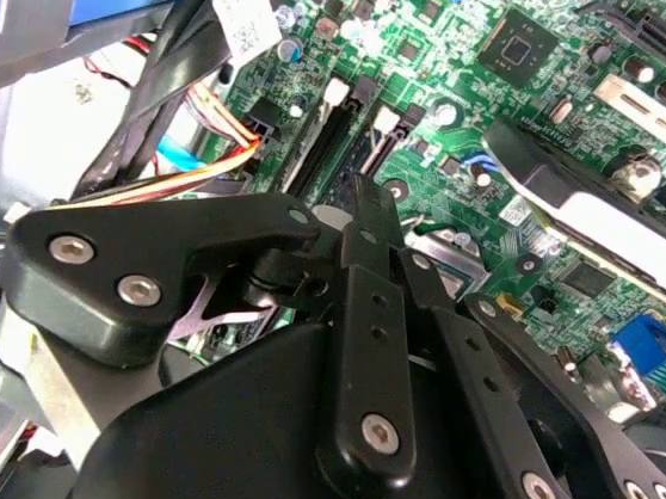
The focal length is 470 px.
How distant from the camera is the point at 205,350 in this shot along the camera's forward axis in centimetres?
24.6

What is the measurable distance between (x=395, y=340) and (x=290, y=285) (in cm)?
3.5

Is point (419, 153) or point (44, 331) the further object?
point (419, 153)

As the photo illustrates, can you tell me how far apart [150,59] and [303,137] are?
6.9cm

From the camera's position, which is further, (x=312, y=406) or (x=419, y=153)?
(x=419, y=153)

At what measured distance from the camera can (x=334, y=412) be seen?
6.7cm

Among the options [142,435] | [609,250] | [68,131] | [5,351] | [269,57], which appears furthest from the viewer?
[68,131]

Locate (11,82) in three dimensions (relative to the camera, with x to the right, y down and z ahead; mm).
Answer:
(-53, -27, 75)

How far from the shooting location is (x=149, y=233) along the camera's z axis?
0.088m

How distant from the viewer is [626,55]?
0.559 ft

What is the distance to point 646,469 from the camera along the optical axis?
0.091m

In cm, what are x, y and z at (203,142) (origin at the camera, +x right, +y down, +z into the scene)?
(-5.5, -4.5, 19.7)

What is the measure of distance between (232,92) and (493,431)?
155 mm

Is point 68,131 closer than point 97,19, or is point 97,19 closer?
point 97,19

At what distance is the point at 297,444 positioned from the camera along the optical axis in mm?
67

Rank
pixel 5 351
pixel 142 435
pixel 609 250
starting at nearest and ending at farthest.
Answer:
pixel 142 435
pixel 5 351
pixel 609 250

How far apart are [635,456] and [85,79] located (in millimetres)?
172

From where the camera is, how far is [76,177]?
0.735ft

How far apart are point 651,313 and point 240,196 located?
221mm

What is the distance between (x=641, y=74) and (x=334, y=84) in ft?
0.356

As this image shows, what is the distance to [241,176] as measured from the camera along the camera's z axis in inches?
7.09

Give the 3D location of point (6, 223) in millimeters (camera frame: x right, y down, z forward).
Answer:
(-169, -13, 241)

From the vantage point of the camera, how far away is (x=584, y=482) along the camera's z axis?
89mm
